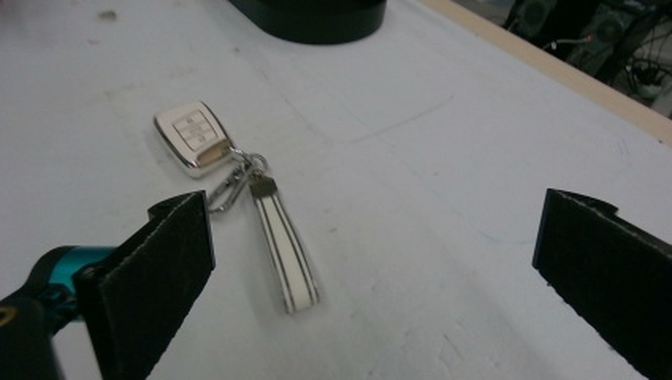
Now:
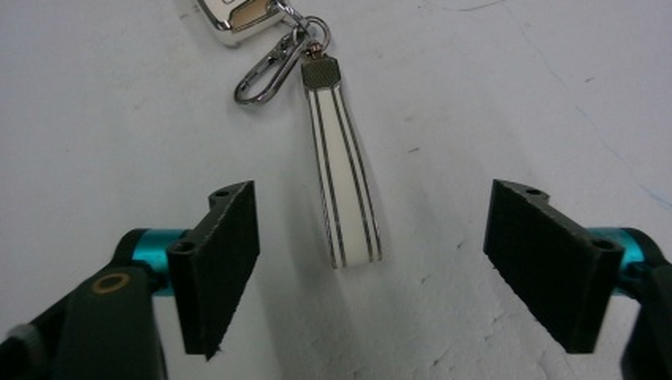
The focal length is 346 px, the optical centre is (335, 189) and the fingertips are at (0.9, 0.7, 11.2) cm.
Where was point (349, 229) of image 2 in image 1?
[294, 283]
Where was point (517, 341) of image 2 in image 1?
[422, 345]
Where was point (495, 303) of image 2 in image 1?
[403, 322]
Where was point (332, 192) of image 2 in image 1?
[279, 259]
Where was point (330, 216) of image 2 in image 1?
[280, 275]
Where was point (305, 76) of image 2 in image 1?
[252, 191]
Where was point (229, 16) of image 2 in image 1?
[196, 159]
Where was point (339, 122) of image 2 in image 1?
[280, 216]
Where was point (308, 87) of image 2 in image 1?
[255, 198]
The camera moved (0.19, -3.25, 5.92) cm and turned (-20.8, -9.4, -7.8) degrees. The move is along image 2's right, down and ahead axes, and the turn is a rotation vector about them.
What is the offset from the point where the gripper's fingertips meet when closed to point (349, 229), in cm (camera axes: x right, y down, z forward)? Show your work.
Same point in image 1: (294, 283)
Lens distortion: small
With the camera's turn undone = (294, 283) rotated by (20.8, 9.4, 7.8) degrees = (348, 153)
Parallax in y = 153 − 229 = -76 px
Pixels from centre = 153 − 189 = -36 px
Depth = (focal length × move down − pixels from centre × move ahead) ÷ parallax = (346 × (-3.25) − (-36) × 5.92) ÷ (-76) = (-1124.5 − (-213.12)) ÷ (-76) = -911.38 ÷ (-76) = 12.0 cm
Right of the camera = (x − centre x) × depth ÷ focal length = (349 − 335) × 12.0 ÷ 346 = 0.5 cm
Down from the camera = (y − centre y) × depth ÷ focal length = (229 − 189) × 12.0 ÷ 346 = 1.4 cm
From the fingertips = (right, down, depth) − fingertips = (0.5, 1.4, 12.0) − (0.9, 0.7, 11.2) = (-0.4, 0.7, 0.8) cm
Would closing now pinch that exact spot? yes
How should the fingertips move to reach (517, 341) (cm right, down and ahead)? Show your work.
Same point in image 1: (422, 345)
Lens distortion: small
With the camera's turn undone = (422, 345) rotated by (20.8, 9.4, 7.8) degrees = (461, 227)
Parallax in y = 227 − 341 = -114 px
Pixels from centre = 227 − 189 = 38 px
Depth = (focal length × move down − pixels from centre × move ahead) ÷ parallax = (346 × (-3.25) − 38 × 5.92) ÷ (-114) = (-1124.5 − 224.96) ÷ (-114) = -1349.46 ÷ (-114) = 11.8 cm
Right of the camera = (x − centre x) × depth ÷ focal length = (517 − 335) × 11.8 ÷ 346 = 6.2 cm
Down from the camera = (y − centre y) × depth ÷ focal length = (341 − 189) × 11.8 ÷ 346 = 5.2 cm
From the fingertips = (right, down, depth) − fingertips = (6.2, 5.2, 11.8) − (0.9, 0.7, 11.2) = (5.3, 4.5, 0.6) cm
Would closing now pinch that exact spot? no
